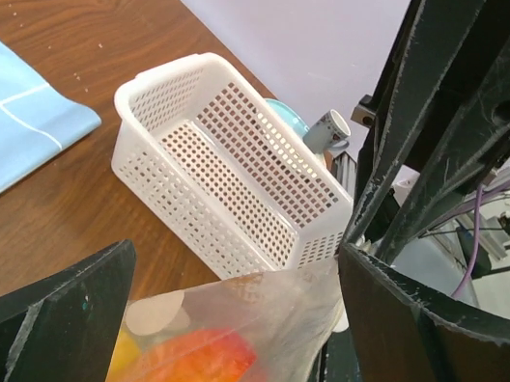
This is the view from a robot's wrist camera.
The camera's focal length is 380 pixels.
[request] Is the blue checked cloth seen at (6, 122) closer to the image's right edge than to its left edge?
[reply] no
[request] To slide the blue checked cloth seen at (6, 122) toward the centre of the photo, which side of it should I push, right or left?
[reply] left
